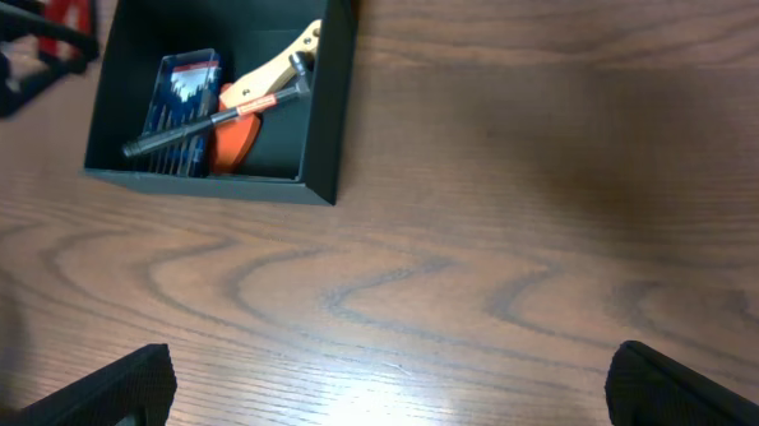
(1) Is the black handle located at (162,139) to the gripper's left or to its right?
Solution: Left.
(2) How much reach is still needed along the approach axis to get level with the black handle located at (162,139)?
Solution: ~0.302 m.
